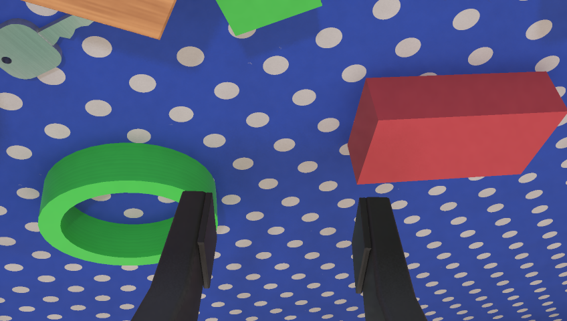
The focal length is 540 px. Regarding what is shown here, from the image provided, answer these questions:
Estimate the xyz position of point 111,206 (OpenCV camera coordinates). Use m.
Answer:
(-0.106, 0.029, 0.331)

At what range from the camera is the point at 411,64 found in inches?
10.27

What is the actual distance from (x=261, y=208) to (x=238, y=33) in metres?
0.183

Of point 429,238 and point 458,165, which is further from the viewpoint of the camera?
point 429,238

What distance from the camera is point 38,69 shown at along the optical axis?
0.756 feet

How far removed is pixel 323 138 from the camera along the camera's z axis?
30.1cm

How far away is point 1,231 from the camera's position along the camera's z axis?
33.9cm

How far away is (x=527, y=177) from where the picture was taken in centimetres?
36.5

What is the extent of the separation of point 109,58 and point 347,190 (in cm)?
17.7

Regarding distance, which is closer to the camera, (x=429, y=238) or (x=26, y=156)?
(x=26, y=156)

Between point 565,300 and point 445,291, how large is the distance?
0.174 metres

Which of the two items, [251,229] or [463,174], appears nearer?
[463,174]

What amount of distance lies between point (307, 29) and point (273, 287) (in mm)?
288

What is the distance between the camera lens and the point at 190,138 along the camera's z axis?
287 mm

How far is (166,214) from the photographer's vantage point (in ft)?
1.137

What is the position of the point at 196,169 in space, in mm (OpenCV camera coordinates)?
(-48, 5, 299)

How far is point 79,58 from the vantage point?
23.3 centimetres
